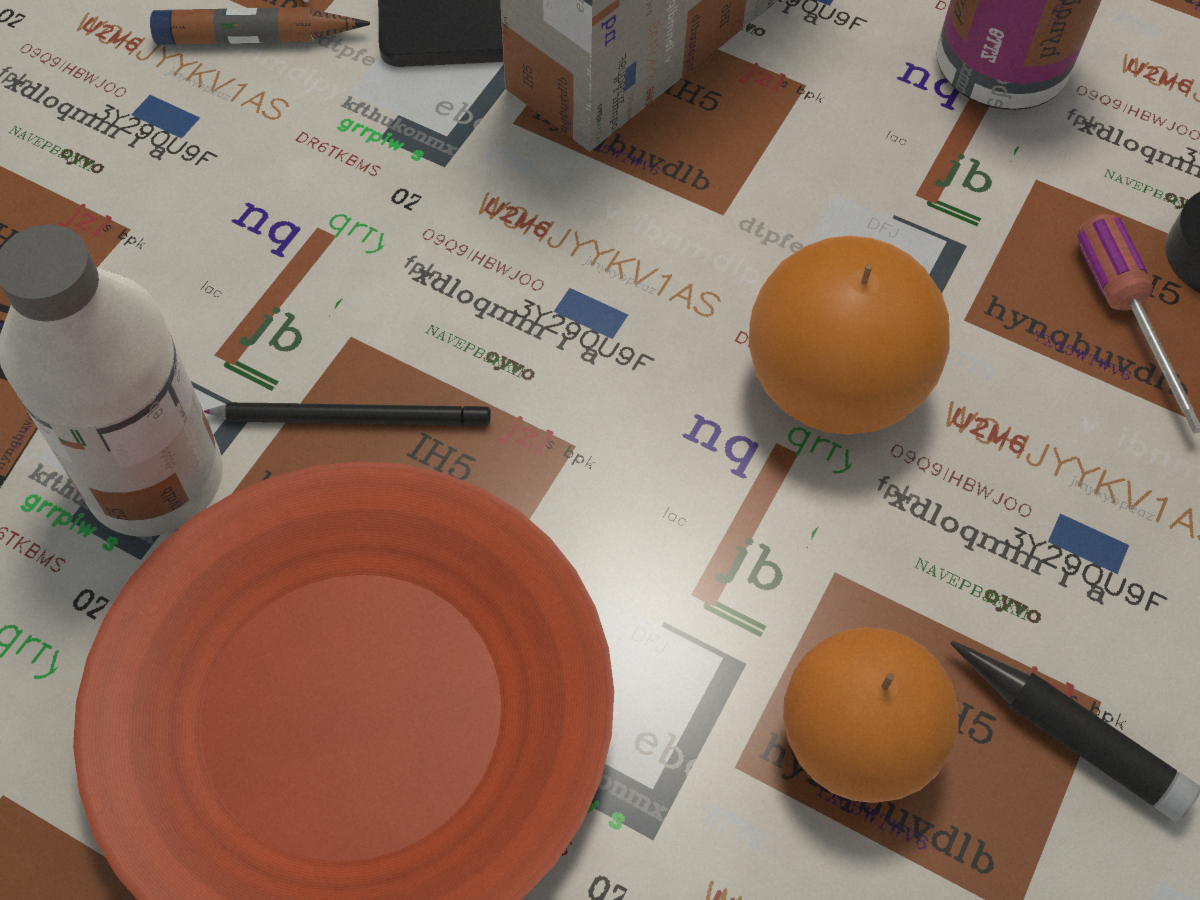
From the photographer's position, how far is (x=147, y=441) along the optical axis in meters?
0.54

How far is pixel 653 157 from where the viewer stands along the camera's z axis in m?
0.70

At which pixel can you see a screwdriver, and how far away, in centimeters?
[1127, 288], 64.3 centimeters

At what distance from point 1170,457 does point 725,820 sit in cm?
25.0

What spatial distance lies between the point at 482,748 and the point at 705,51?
0.37 m

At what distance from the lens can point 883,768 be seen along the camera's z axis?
507 millimetres

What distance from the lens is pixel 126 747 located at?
0.54 metres

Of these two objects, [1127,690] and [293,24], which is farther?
[293,24]

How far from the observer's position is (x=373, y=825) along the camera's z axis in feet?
1.76

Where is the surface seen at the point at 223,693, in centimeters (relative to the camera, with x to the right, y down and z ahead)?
(-14.4, 9.3, 56.0)

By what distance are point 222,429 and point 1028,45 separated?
402 mm

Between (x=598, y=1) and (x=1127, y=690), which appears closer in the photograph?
(x=1127, y=690)

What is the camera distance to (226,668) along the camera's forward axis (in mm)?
565

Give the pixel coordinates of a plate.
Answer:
[345,697]

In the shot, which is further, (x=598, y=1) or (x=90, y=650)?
(x=598, y=1)

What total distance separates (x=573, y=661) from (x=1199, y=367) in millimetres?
311

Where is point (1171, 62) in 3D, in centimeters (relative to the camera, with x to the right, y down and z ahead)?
(28.6, -19.4, 73.4)

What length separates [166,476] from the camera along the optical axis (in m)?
0.56

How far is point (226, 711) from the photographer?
557 mm
